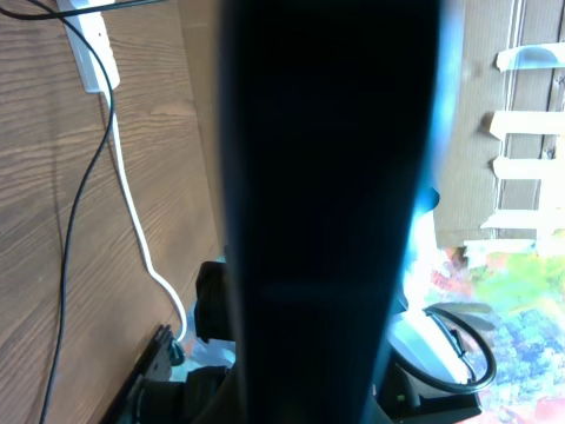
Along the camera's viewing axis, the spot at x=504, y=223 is 102.1 centimeters out.
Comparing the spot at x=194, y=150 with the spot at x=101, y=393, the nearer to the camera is the spot at x=101, y=393.
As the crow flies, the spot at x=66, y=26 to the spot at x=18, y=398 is 43.5 centimeters.
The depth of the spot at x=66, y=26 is 48.2 centimeters.
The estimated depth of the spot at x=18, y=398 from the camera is 38.2 centimeters.
